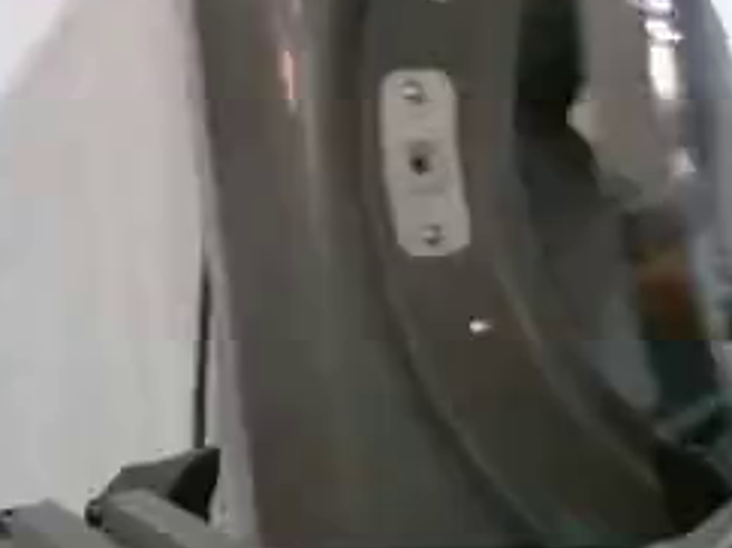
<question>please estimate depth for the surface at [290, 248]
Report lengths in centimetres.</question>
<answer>The depth is 44.4 cm.</answer>
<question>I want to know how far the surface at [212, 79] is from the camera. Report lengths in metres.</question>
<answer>Around 0.450 m.</answer>
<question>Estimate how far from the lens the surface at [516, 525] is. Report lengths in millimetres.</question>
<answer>Maybe 475 mm.</answer>
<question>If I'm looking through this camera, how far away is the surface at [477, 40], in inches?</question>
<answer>The depth is 18.1 in.</answer>
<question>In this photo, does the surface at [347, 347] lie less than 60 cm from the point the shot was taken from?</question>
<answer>Yes.</answer>
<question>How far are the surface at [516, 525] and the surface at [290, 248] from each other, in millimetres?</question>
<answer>The distance is about 170 mm.</answer>
